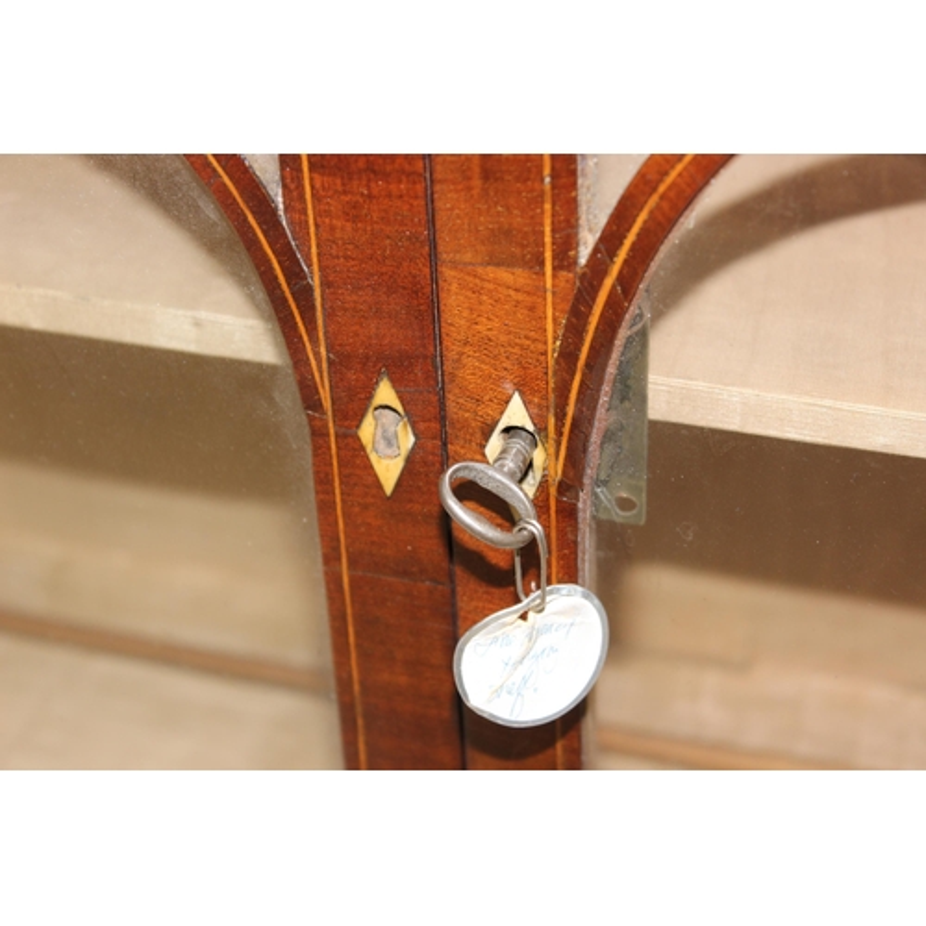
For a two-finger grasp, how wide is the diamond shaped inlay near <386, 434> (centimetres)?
1.4 cm

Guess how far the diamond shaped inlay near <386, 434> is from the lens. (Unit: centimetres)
56.4 cm

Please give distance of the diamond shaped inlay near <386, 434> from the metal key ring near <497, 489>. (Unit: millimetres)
47 mm

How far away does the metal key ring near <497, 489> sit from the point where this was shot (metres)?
0.529 m

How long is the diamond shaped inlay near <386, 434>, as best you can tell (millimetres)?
32 mm

